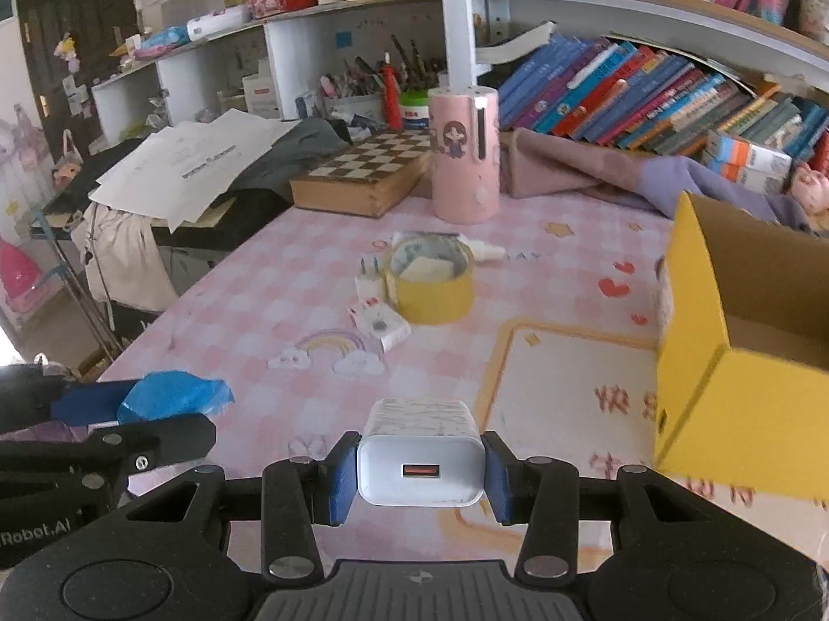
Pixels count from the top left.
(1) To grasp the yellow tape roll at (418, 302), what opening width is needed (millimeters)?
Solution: 75
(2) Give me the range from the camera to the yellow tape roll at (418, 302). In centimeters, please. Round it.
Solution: 37
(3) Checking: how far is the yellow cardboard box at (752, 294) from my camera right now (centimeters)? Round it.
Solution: 33
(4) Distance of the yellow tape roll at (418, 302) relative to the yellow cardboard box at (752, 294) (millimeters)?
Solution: 332
